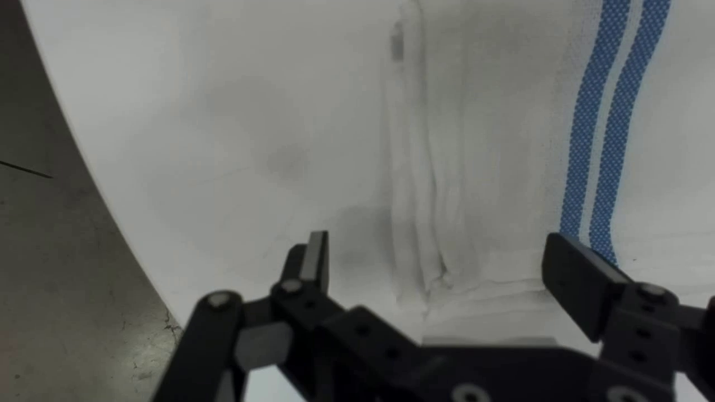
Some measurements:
[request] distance camera the towel at (x=508, y=139)
[1] 174 millimeters
[2] 80 millimeters
[reply] [1] 174 millimeters
[request] Measure how far the towel at (x=508, y=139) and the spot at pixel (x=222, y=233) are from each other.
[1] 134 millimeters
[2] 192 millimeters
[3] 273 millimeters
[4] 389 millimeters
[reply] [1] 134 millimeters
[request] Let me know the depth of the spot at pixel (x=428, y=360).
[1] 34 millimeters
[2] 83 millimeters
[3] 53 millimeters
[4] 22 millimeters
[reply] [2] 83 millimeters
[request] Tell me if the spot at pixel (x=681, y=382) is nearer to the camera than 400 millimeters.
[1] Yes
[2] No
[reply] [1] Yes
[request] Tell me the distance from the viewpoint to the spot at pixel (x=103, y=114).
[1] 690 millimeters
[2] 86 millimeters
[3] 173 millimeters
[4] 345 millimeters
[reply] [3] 173 millimeters
[request] Please give distance of the spot at pixel (x=428, y=360) from the spot at pixel (x=411, y=291).
[1] 120 millimeters
[2] 35 millimeters
[3] 223 millimeters
[4] 64 millimeters
[reply] [1] 120 millimeters
[request] please estimate depth for the spot at pixel (x=411, y=291)
[1] 57 millimeters
[2] 201 millimeters
[3] 108 millimeters
[4] 377 millimeters
[reply] [2] 201 millimeters
[request] the depth at the spot at pixel (x=222, y=233)?
[1] 54 millimeters
[2] 191 millimeters
[3] 125 millimeters
[4] 83 millimeters
[reply] [2] 191 millimeters
